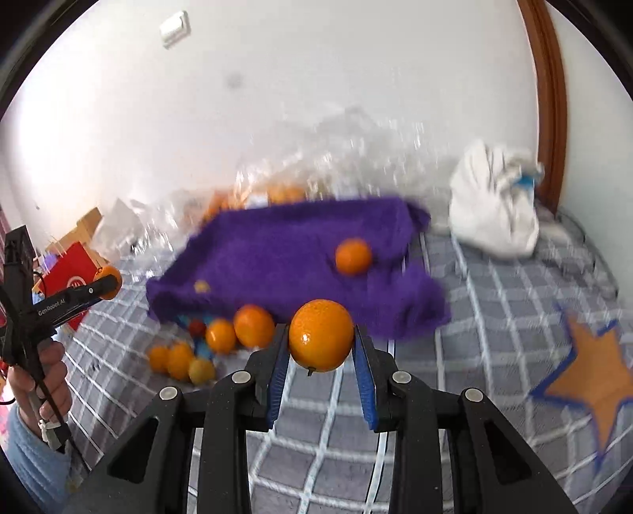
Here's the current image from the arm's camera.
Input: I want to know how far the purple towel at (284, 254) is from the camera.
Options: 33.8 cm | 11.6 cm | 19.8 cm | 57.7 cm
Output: 33.8 cm
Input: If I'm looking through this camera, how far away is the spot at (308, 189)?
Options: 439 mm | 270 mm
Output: 439 mm
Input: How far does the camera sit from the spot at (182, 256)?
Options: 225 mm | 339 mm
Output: 339 mm
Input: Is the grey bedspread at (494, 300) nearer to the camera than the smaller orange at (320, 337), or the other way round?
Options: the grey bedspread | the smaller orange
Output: the smaller orange
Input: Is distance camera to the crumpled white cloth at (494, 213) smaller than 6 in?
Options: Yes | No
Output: No
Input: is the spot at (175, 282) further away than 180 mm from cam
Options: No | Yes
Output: Yes
